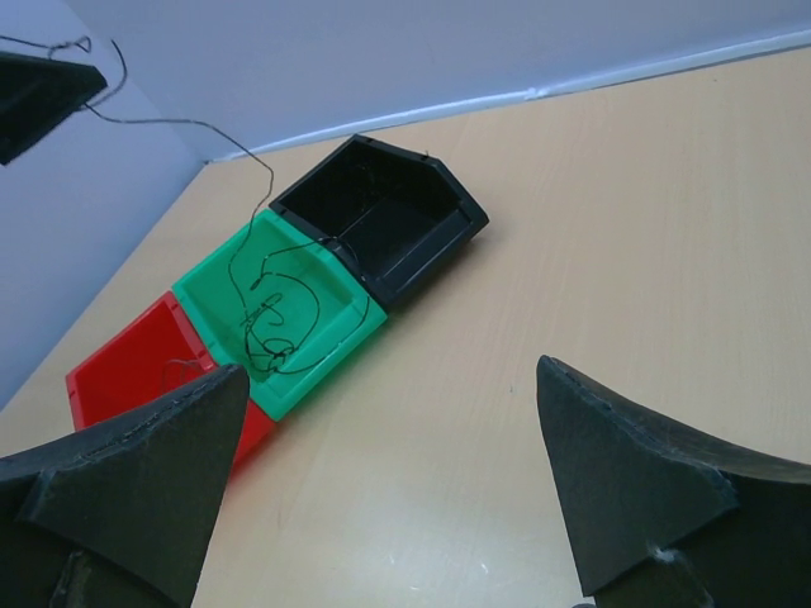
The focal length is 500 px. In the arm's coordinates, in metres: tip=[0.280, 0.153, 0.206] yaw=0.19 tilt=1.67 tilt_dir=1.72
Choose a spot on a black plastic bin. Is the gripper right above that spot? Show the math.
Black plastic bin: pixel (384, 205)
Spot straight below the gripper: (543, 573)
Offset right in the picture ≈ -0.094 m
Offset up in the picture ≈ 0.382 m
Picture right, in the arm's axes = (cos(yaw), sin(yaw)) = (cos(0.19), sin(0.19)) = (0.982, 0.189)
Picture up, in the arm's axes = (-sin(yaw), cos(yaw)) = (-0.189, 0.982)
Move = offset right · picture right + offset up · picture up = -0.094 · (0.982, 0.189) + 0.382 · (-0.189, 0.982) = (-0.165, 0.357) m
Target = tip + move = (0.280, 0.153) + (-0.165, 0.357) = (0.115, 0.510) m
Length of the move = √((-0.165)² + 0.357²) = 0.393 m
Lined up (within 0.02 m)? 0.393 ≥ 0.02, so no
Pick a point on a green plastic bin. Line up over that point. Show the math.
Green plastic bin: pixel (274, 307)
Spot straight below the gripper: (543, 573)
Offset right in the picture ≈ -0.219 m
Offset up in the picture ≈ 0.278 m
Picture right, in the arm's axes = (cos(yaw), sin(yaw)) = (cos(0.19), sin(0.19)) = (0.982, 0.189)
Picture up, in the arm's axes = (-sin(yaw), cos(yaw)) = (-0.189, 0.982)
Move = offset right · picture right + offset up · picture up = -0.219 · (0.982, 0.189) + 0.278 · (-0.189, 0.982) = (-0.268, 0.232) m
Target = tip + move = (0.280, 0.153) + (-0.268, 0.232) = (0.012, 0.385) m
Length of the move = √((-0.268)² + 0.232²) = 0.354 m
Lined up before moving (within 0.02 m)? 0.354 ≥ 0.02, so no
